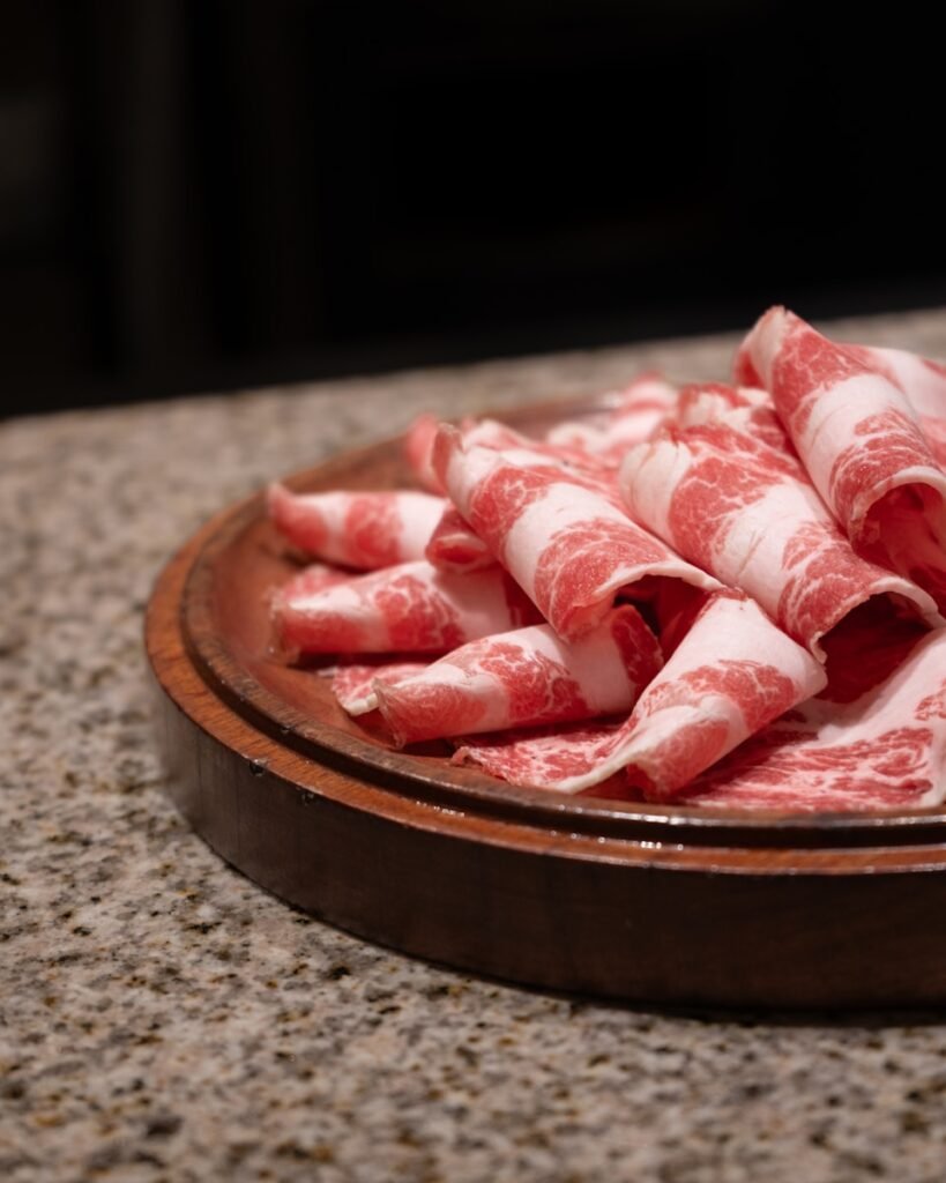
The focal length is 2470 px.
the depth at the thin sliced meat at [675, 711]?
A) 235.2 in
B) 53.2 in
C) 25.3 in
D) 111.9 in
Answer: C
